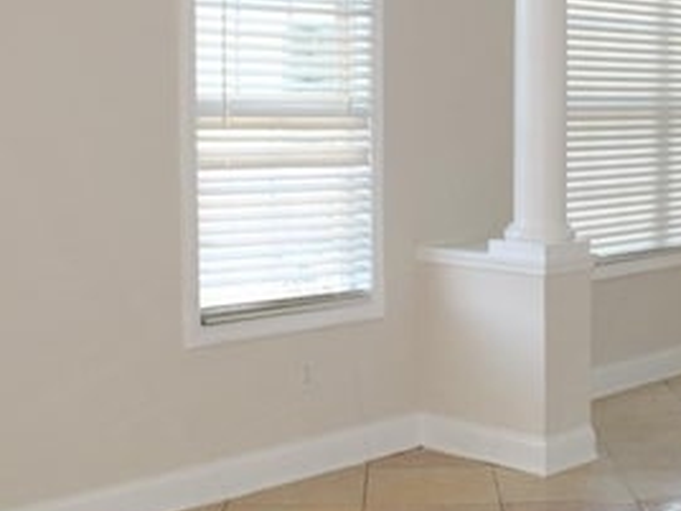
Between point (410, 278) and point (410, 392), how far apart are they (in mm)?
443

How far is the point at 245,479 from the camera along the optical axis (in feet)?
15.8

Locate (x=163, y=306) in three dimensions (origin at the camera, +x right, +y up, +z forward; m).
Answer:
(-0.56, -0.16, 4.57)

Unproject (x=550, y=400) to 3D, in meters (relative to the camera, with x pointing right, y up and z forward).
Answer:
(0.75, -0.52, 4.91)

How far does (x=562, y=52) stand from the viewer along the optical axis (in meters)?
4.92

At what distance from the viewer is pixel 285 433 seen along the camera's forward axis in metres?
4.93

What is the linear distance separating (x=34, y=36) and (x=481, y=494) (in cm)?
208

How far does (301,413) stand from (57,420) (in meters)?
0.96

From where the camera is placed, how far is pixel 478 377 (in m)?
5.12

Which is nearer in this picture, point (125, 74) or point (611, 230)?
point (125, 74)

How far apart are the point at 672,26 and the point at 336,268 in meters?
2.32

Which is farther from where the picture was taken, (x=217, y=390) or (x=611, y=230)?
(x=611, y=230)

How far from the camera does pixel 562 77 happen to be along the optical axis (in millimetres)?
4932

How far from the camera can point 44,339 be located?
4295 millimetres

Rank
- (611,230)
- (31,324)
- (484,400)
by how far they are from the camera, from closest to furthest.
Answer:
(31,324)
(484,400)
(611,230)

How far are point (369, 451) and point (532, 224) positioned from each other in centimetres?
105

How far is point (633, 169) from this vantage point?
6221 mm

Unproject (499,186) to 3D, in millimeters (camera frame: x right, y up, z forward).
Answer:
(644, 278, 5531)

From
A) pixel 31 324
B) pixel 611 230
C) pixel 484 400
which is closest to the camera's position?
pixel 31 324

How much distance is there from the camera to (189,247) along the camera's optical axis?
4607 mm

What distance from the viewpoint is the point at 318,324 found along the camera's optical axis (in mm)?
4990

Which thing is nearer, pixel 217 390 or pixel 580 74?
pixel 217 390

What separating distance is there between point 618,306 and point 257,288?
6.55 ft
